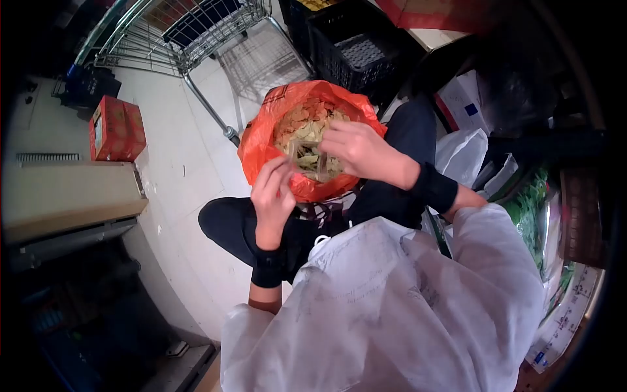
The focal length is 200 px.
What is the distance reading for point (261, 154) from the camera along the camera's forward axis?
1.850ft

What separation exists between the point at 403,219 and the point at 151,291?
6.609 feet

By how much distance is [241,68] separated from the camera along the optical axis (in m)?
1.07

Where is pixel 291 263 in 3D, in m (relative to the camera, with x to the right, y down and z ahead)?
(-0.036, 0.154, 0.440)

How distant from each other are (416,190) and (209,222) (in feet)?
1.74

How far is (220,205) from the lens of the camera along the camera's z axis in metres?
0.54

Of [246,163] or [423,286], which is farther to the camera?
[246,163]

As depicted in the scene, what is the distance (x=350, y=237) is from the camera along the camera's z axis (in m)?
0.41

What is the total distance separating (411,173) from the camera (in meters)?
0.30

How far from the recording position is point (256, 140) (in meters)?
0.57

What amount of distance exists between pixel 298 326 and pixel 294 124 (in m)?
0.61

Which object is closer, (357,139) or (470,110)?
(357,139)

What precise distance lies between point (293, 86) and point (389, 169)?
0.38 meters

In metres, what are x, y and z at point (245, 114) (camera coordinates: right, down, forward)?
(-0.373, -0.493, 1.099)

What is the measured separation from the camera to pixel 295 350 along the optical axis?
8.49 inches

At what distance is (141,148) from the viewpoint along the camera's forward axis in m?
1.14

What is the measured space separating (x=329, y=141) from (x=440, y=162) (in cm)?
47.6

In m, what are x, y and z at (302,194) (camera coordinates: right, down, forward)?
(-0.016, -0.005, 0.664)

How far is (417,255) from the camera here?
30.1cm

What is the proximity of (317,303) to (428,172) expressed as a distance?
0.975 feet
